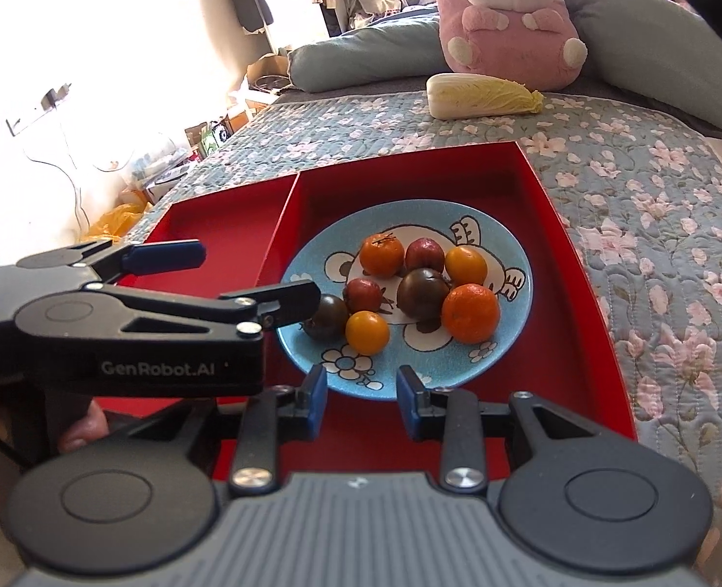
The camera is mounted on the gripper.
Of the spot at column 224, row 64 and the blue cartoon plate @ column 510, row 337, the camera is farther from the spot at column 224, row 64.
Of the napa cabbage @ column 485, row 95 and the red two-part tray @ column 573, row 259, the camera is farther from the napa cabbage.
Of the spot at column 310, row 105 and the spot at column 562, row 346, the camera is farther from the spot at column 310, row 105.
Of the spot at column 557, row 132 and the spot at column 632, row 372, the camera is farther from the spot at column 557, row 132.
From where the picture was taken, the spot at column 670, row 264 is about 247 mm away.
